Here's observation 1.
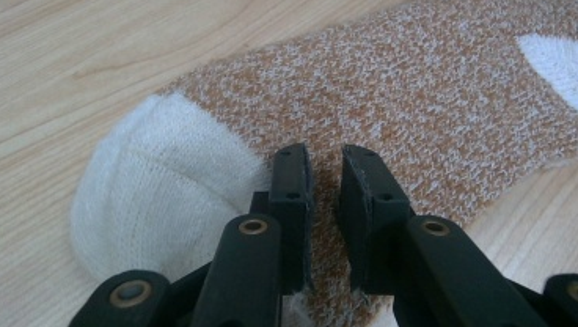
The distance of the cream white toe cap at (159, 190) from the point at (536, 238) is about fourteen centimetres.
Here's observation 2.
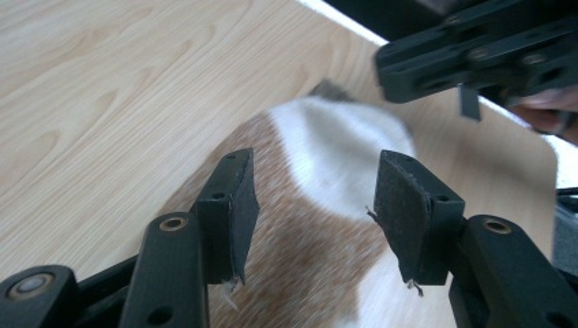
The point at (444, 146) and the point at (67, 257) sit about twenty-nine centimetres from each other.
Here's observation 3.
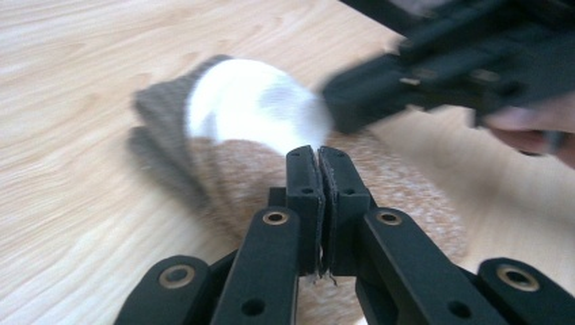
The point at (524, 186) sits twenty-four centimetres from the camera.
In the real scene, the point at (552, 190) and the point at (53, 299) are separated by thirty-five centimetres, point to point.
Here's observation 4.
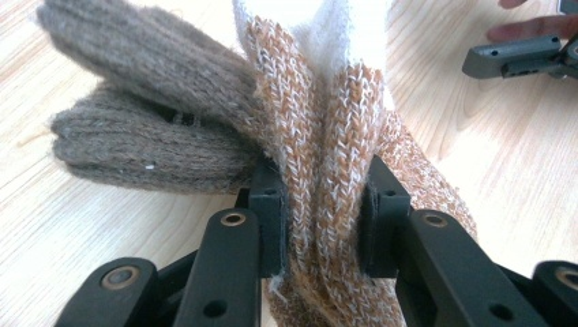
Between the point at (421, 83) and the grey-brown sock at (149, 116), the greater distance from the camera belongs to the point at (421, 83).
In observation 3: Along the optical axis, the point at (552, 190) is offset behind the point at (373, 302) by eighteen centimetres.
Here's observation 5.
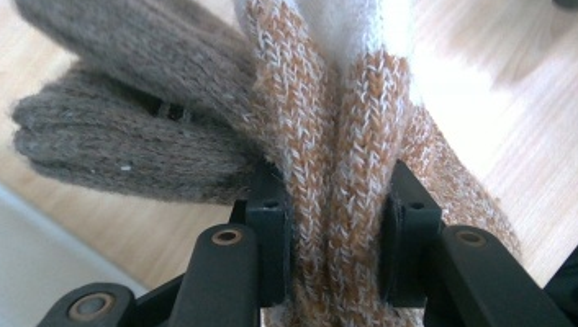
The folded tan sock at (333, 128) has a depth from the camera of nine centimetres.
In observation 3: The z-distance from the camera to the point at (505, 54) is eleven centimetres.
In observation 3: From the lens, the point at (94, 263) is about fifteen centimetres away.
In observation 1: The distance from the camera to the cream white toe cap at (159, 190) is ten centimetres.
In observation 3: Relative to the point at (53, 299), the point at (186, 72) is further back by eleven centimetres.
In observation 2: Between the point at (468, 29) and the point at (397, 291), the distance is sixteen centimetres.
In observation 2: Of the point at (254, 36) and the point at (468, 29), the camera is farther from the point at (254, 36).
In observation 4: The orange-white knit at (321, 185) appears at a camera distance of eight centimetres.
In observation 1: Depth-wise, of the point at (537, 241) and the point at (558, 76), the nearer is the point at (537, 241).
